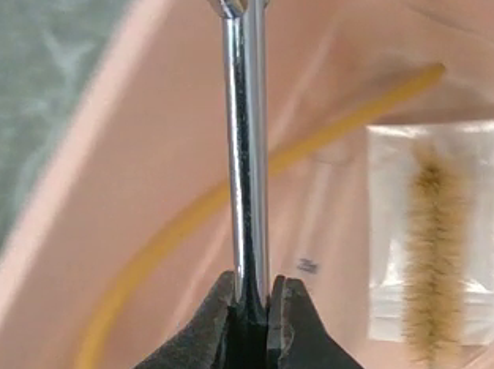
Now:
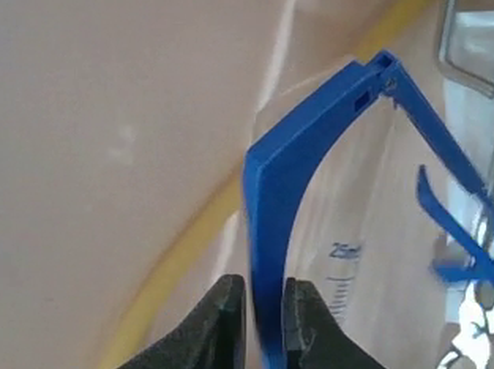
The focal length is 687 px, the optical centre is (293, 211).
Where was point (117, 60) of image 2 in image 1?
[216, 82]
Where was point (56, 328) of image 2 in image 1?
[118, 256]
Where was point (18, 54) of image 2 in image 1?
[180, 56]
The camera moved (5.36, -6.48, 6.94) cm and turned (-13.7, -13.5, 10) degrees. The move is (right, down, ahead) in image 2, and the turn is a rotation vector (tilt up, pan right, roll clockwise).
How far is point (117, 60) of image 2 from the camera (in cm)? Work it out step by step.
Match in image 1: (216, 82)
Lens distortion: small
Corrected for the turn = (216, 82) rotated by (13.7, 13.5, -10) degrees = (341, -97)
Parallax in x = 341 - 117 = 224 px
Pixels from centre = 341 - 293 = 48 px
Depth = (focal length · move right - pixels from centre · move ahead) / parallax = (687 · 5.36 - 48 · 6.94) / 224 = (3682.32 - 333.12) / 224 = 3349.2 / 224 = 15.0 cm
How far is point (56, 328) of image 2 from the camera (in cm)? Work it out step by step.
Match in image 1: (118, 256)
Lens distortion: small
Corrected for the turn = (118, 256) rotated by (13.7, 13.5, -10) degrees = (279, 107)
Parallax in x = 279 - 56 = 223 px
Pixels from centre = 279 - 293 = -14 px
Depth = (focal length · move right - pixels from centre · move ahead) / parallax = (687 · 5.36 - (-14) · 6.94) / 223 = (3682.32 - (-97.16)) / 223 = 3779.48 / 223 = 16.9 cm
